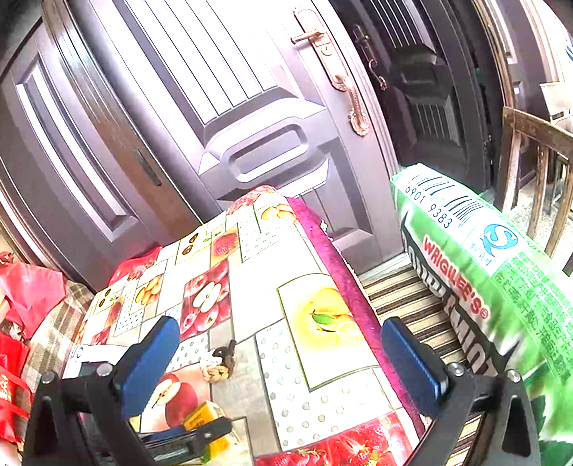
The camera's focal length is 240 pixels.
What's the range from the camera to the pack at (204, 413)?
approximately 20.2 cm
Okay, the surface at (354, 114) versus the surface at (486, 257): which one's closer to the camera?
the surface at (486, 257)
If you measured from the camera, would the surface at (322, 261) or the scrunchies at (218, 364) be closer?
the scrunchies at (218, 364)
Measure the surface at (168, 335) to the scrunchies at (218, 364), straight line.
approximately 21.6 cm
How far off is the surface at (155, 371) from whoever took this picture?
approximately 7.4 cm
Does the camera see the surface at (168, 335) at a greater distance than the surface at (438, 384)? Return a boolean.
true
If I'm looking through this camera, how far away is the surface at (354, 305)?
approximately 29.5 cm
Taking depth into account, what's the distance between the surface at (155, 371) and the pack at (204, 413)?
approximately 19.9 cm
